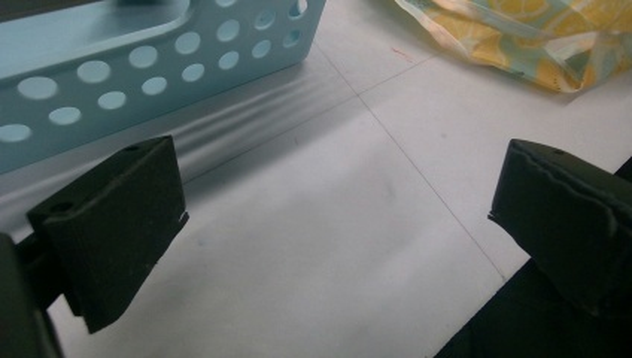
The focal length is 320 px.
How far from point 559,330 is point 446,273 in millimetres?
51

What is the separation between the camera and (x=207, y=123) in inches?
5.48

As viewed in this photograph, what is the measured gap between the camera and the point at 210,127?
0.139 m

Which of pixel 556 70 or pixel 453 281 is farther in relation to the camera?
pixel 556 70

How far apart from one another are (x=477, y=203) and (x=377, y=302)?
0.225 ft

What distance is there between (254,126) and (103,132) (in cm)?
5.8

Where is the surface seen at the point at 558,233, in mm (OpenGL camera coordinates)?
(51, -12, -67)

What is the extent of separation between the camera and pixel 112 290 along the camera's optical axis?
62 millimetres

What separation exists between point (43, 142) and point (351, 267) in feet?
0.392

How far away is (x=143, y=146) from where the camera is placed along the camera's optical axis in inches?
2.93

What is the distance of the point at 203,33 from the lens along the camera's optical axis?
0.357 feet

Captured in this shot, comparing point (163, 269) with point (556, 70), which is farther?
point (556, 70)

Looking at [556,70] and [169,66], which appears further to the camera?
[556,70]

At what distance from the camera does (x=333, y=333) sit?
0.116 m

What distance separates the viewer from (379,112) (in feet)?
0.525

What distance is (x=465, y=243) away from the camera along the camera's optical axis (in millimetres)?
141

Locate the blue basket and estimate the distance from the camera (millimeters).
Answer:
[112, 67], 100 millimeters

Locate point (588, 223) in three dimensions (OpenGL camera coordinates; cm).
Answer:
(5.1, -0.8, -6.0)
